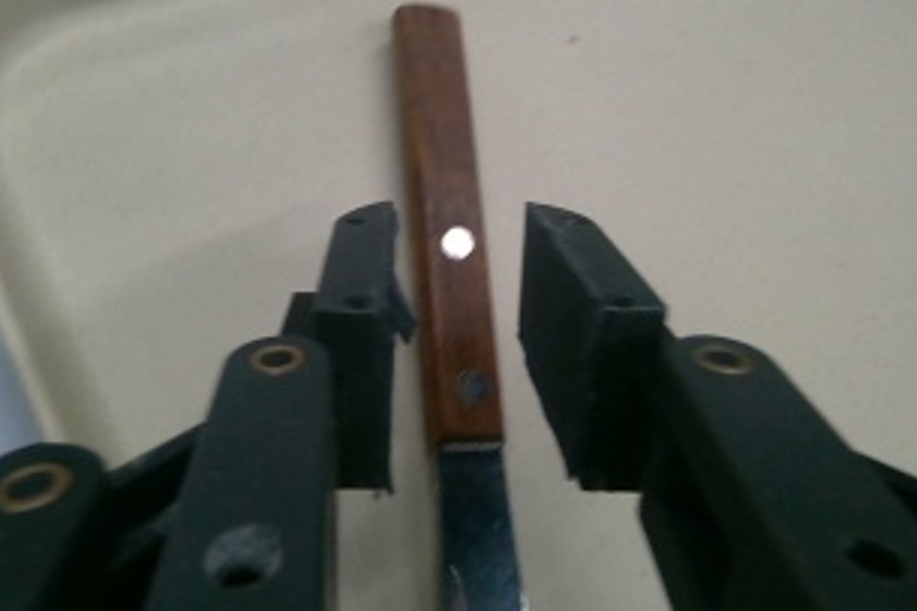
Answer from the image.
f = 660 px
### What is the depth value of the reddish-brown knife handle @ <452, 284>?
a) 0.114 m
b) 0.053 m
a

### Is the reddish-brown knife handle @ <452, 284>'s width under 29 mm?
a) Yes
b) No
a

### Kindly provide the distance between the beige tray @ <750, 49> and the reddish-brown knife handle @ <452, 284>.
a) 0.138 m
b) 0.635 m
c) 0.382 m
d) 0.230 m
a

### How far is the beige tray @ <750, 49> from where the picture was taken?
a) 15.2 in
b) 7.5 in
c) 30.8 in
b

